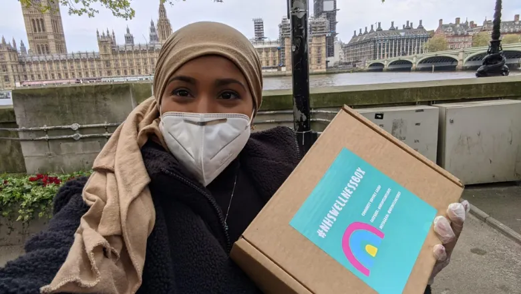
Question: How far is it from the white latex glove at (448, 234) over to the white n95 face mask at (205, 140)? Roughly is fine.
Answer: roughly 0.38 m

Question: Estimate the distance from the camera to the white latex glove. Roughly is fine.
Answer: About 0.53 m.

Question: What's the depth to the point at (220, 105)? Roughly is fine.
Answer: Looks like 0.57 m.

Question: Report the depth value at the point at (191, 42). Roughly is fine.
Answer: It's roughly 0.56 m from the lens.

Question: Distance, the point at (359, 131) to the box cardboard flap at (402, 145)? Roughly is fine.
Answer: It's about 0.07 m.

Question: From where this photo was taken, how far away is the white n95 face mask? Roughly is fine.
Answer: 0.57 m.

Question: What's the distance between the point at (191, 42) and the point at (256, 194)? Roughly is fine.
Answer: About 0.26 m, straight-line.

